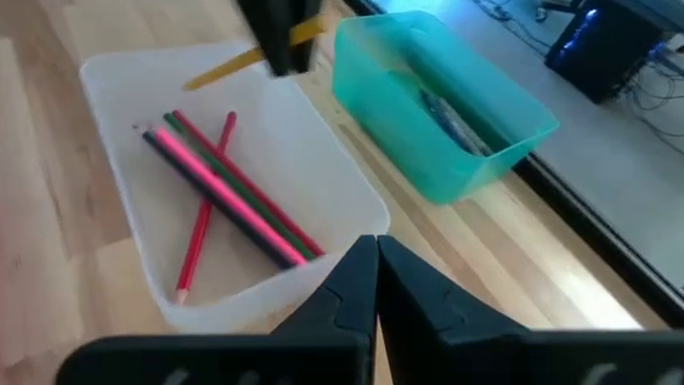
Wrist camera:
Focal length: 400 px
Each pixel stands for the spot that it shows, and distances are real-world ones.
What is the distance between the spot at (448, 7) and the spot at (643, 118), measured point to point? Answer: ~5 feet
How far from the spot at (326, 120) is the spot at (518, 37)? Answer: Looks like 10 feet.
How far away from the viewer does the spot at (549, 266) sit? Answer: Somewhere near 1 foot.
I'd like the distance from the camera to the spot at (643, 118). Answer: 8 feet from the camera.
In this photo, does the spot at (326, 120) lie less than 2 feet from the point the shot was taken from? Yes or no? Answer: yes
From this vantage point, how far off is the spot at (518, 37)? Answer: About 9 feet.
